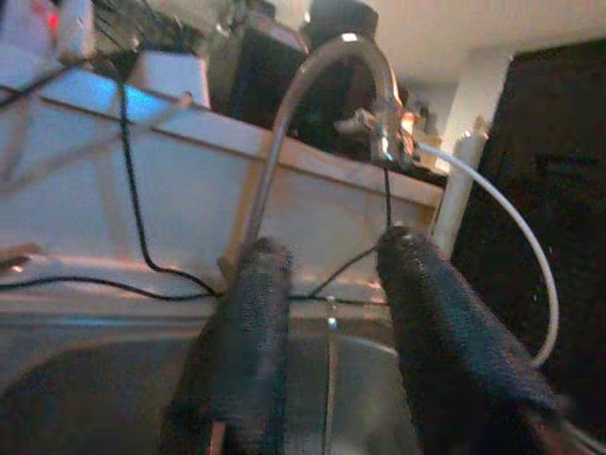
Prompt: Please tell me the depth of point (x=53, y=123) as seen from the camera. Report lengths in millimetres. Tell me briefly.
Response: Looks like 378 mm.

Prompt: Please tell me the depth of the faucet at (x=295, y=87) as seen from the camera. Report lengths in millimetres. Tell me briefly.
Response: Looks like 427 mm.

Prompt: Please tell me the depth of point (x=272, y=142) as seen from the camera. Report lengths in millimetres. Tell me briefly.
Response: Looks like 454 mm.

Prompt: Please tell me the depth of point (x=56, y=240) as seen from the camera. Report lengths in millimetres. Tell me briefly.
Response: Looks like 405 mm.

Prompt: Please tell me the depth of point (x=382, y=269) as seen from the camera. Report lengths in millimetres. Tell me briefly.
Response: Looks like 95 mm.

